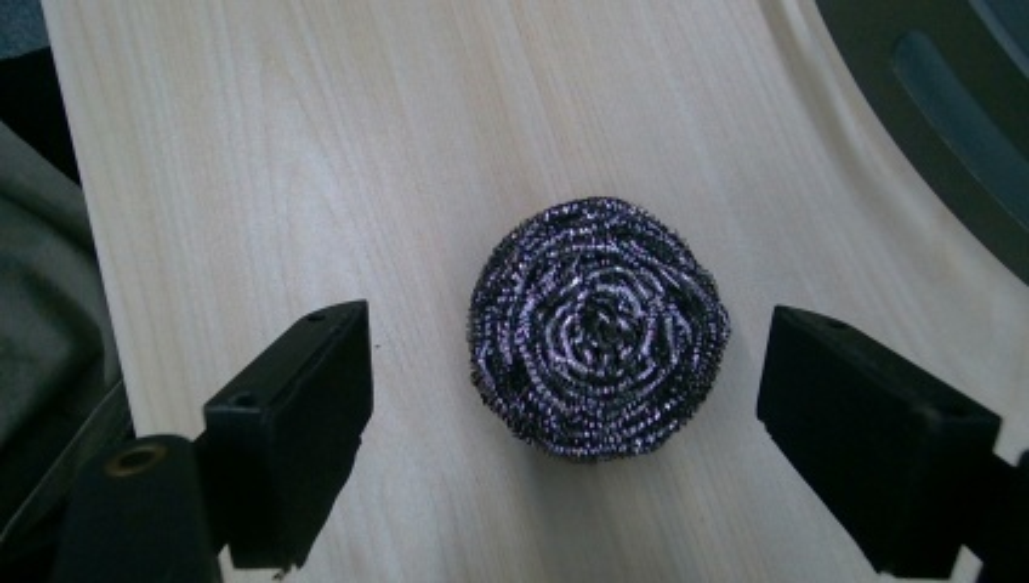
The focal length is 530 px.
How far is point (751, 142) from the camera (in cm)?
15.2
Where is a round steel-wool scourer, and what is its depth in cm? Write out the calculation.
Position in the image: (598, 319)
Edge pixels: (502, 242), (683, 422)
Span in pixels = √((683 − 502)² + (422 − 242)²) = 255 px
Real span ≈ 5.6 cm
Distance = focal length × real span ÷ span in pixels = 530 × 5.6 ÷ 255 = 11.6 cm
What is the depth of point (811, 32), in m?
0.155
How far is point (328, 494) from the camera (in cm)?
7.9
